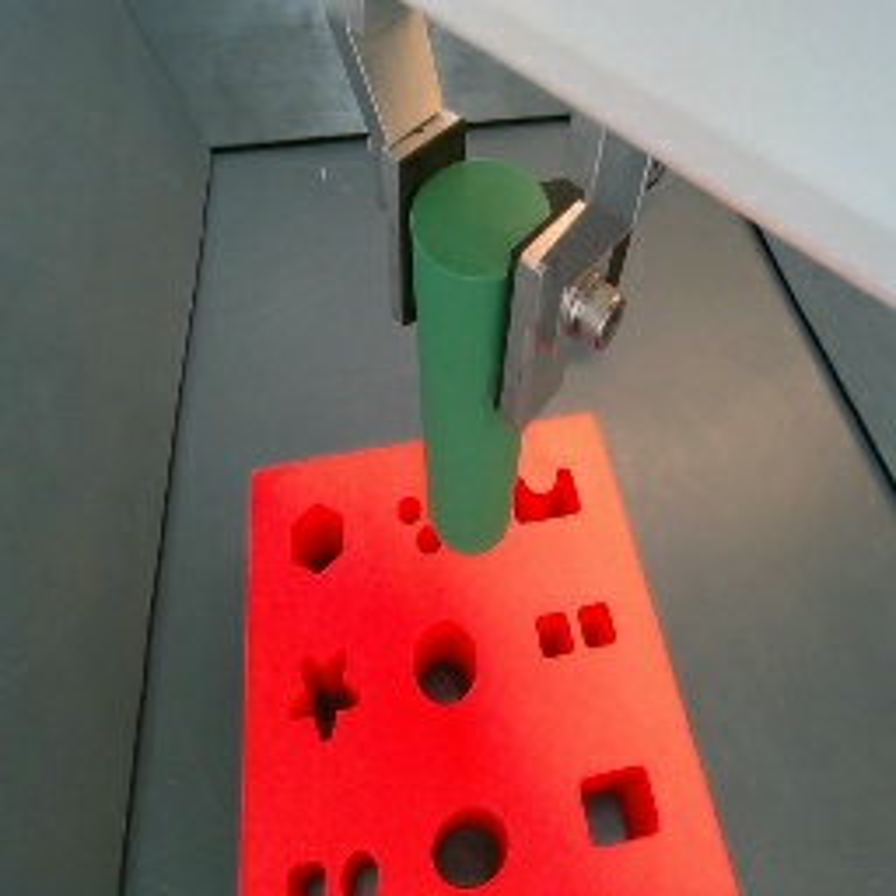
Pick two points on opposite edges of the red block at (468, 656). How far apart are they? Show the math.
True span ≈ 22.9 cm
Edges: (250, 656), (666, 656)
Apparent span = 666 - 250 = 416 px
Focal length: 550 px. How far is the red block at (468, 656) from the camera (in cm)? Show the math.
Depth = focal length · true span / apparent span = 550 · 22.9 / 416 = 30.3 cm
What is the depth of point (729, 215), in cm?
54.8
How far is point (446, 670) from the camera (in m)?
0.34
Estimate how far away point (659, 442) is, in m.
0.42
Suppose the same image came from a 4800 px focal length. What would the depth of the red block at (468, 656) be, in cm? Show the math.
Depth = focal length · true span / apparent span = 4800 · 22.9 / 416 = 264.2 cm
